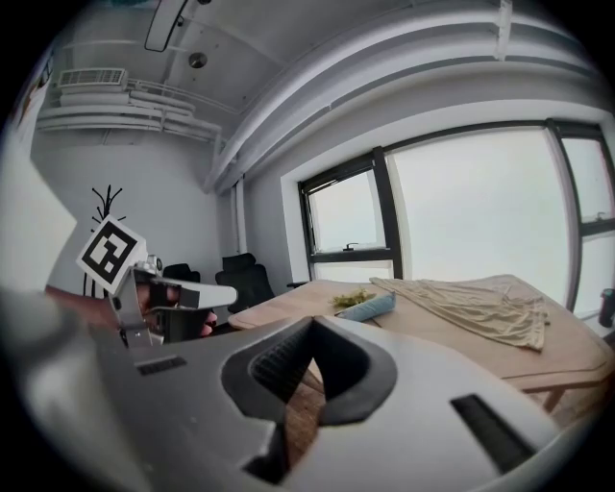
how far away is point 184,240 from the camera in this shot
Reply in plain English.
Maybe 1.52 m.
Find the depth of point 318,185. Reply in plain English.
1.50 m.
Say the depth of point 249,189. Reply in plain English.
1.88 m from the camera.
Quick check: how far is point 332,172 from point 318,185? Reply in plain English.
About 0.21 m.
